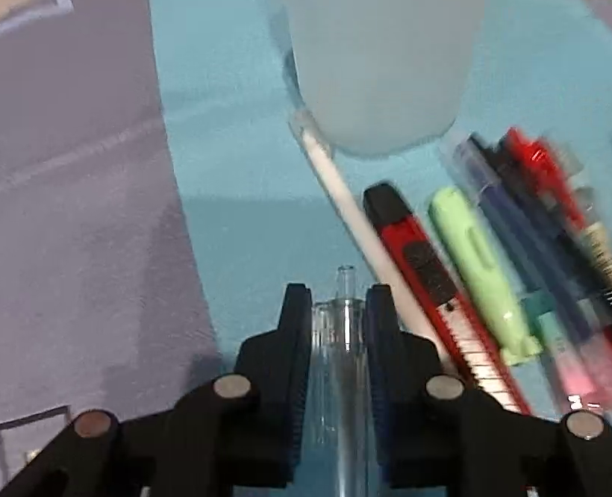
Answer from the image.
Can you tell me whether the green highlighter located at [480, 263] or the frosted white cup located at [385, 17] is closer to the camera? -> Pretty sure it's the frosted white cup.
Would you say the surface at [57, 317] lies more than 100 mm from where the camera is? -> yes
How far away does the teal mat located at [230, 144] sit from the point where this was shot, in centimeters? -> 18.8 cm.
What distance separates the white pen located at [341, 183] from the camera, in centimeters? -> I'd say 17.2 cm.
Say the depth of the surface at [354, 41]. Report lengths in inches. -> I'd estimate 5.1 in.
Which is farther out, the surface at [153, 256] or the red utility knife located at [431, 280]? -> the surface at [153, 256]
